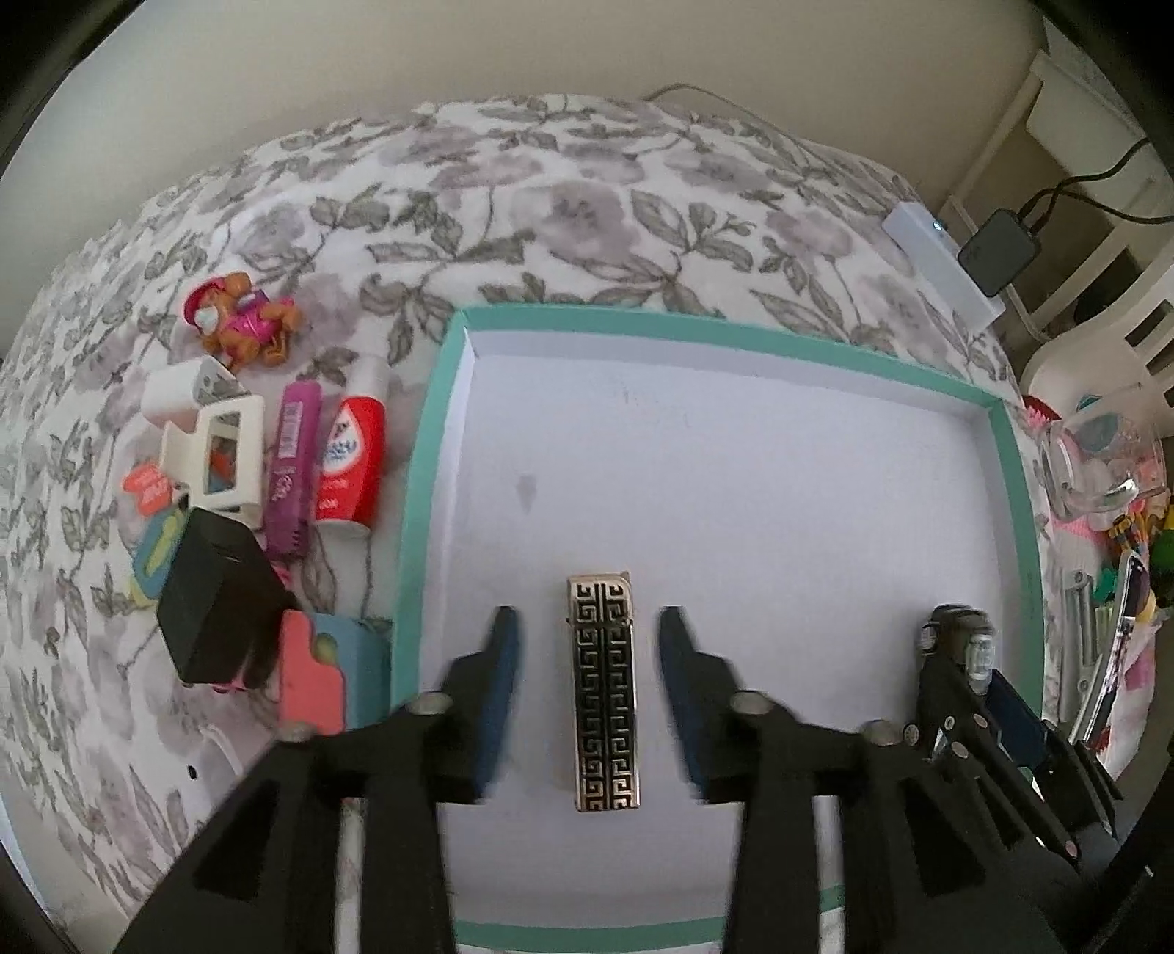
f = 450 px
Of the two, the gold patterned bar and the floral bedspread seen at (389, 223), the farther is the floral bedspread.
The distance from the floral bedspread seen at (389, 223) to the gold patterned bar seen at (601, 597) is 10in.
